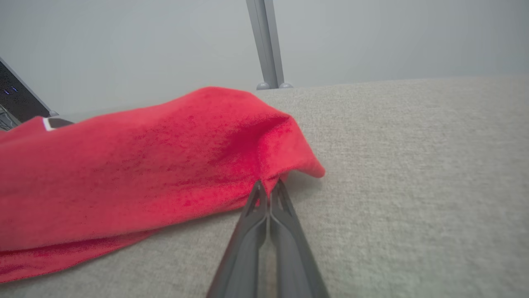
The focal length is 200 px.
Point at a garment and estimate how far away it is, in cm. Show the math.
Location: (134, 171)
Edges: (122, 112), (162, 226)
Apparent size = √((162 - 122)² + (226 - 112)²) = 121 px
True size ≈ 5.9 cm
Distance from the camera = focal length · true size / apparent size = 200 · 5.9 / 121 = 9.8 cm
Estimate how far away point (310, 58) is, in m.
0.47
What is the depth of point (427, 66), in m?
0.41
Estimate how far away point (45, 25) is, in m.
0.58
